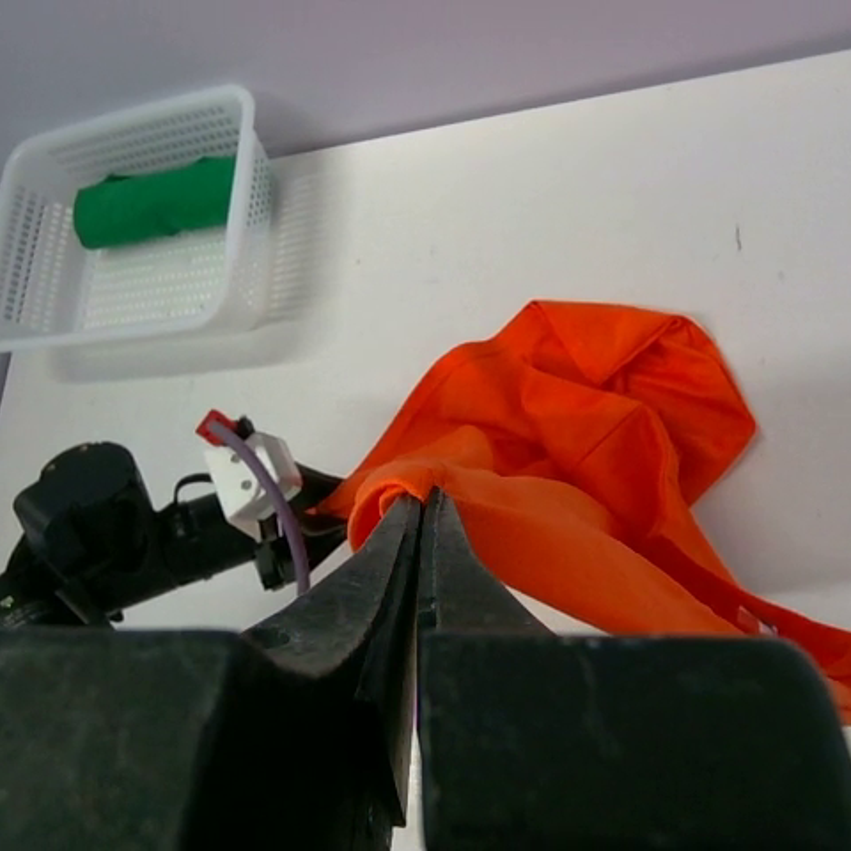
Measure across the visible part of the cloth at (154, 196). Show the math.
Actual size ≈ 6.8 cm
Endpoints: (150, 174), (162, 236)
Apparent size = √((162 − 150)² + (236 − 174)²) = 63 px
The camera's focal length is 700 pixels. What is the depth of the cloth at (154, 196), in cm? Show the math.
Distance from the camera = focal length × actual size ÷ apparent size = 700 × 6.8 ÷ 63 = 75.6 cm
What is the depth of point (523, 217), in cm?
66.5
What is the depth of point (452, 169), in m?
0.71
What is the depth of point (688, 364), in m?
0.56
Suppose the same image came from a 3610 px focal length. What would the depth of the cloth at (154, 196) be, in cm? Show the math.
Distance from the camera = focal length × actual size ÷ apparent size = 3610 × 6.8 ÷ 63 = 389.7 cm
